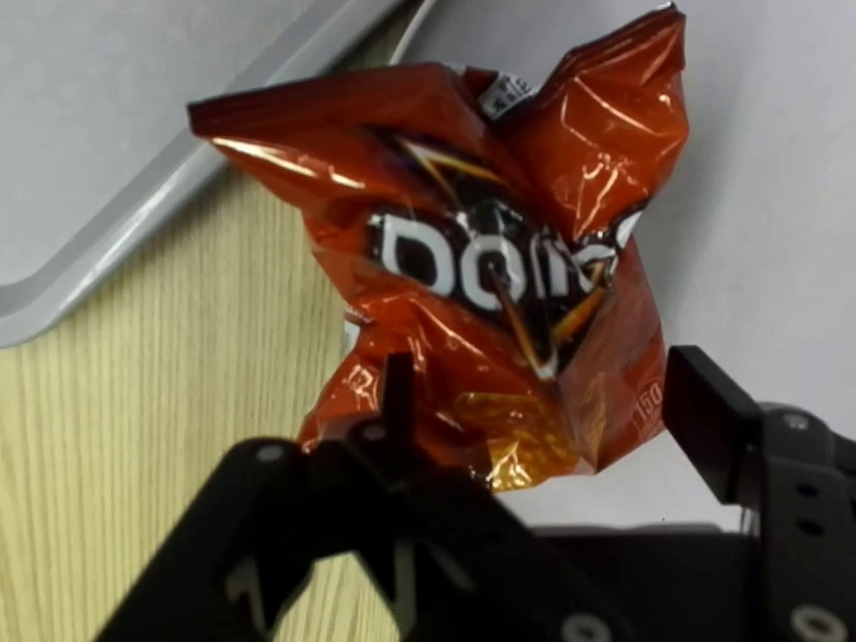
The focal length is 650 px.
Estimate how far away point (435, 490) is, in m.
0.094
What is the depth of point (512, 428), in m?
0.162
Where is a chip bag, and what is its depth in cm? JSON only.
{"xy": [471, 181], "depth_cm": 13.5}
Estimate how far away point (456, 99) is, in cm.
14.4
